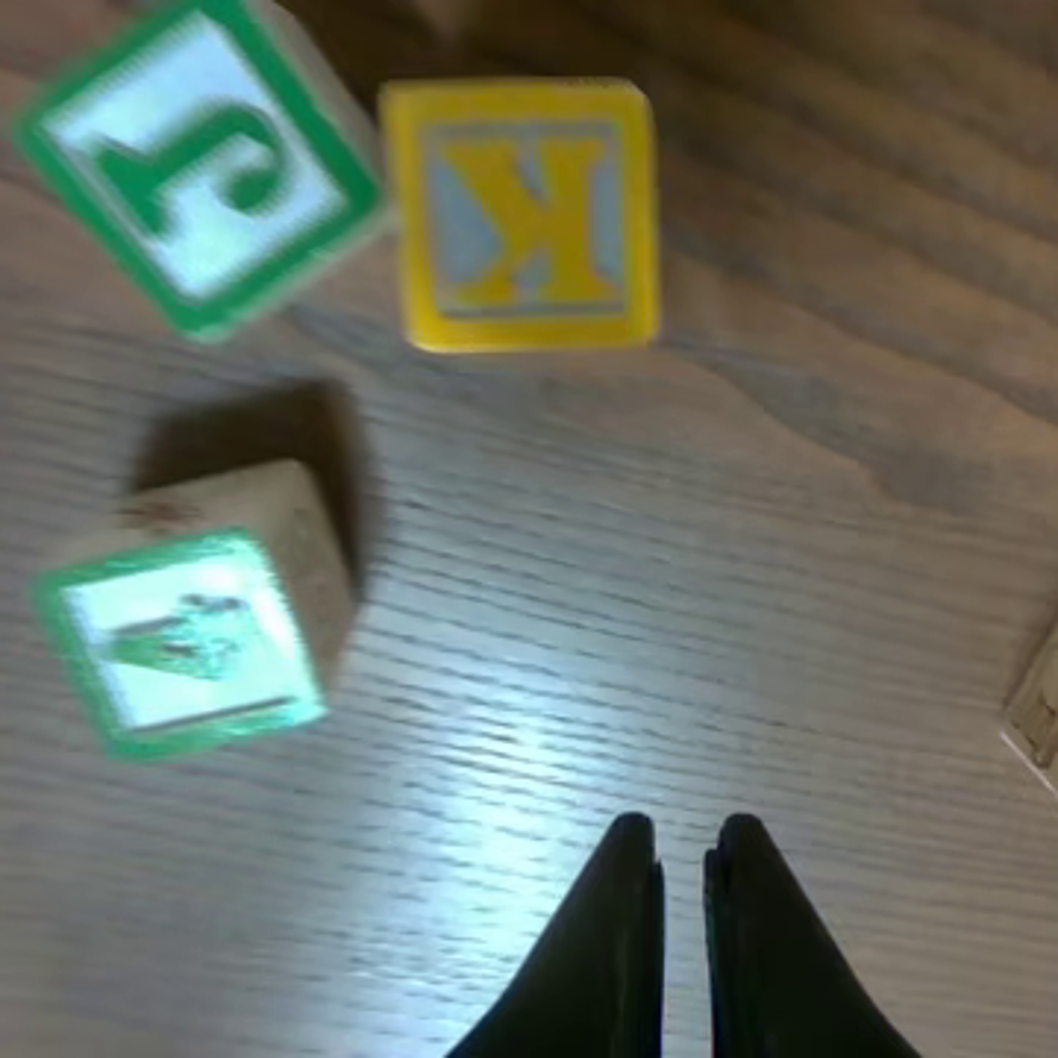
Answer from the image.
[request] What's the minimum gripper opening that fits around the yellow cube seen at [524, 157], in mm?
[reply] 30mm
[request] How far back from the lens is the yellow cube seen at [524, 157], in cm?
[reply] 11.1cm
